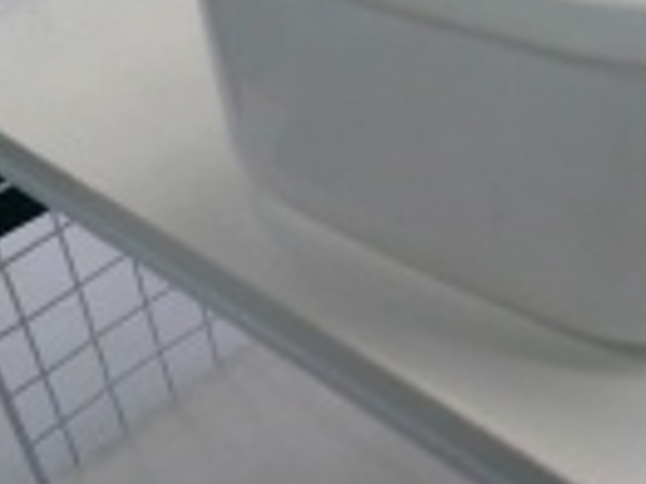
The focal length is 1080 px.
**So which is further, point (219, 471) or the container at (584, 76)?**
point (219, 471)

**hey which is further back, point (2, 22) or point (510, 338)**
point (2, 22)

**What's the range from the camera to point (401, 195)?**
18.4 cm

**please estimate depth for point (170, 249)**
21.9 cm

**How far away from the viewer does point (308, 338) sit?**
19.1 cm

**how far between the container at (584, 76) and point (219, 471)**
30.0 cm

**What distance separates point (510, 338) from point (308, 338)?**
3.7 cm

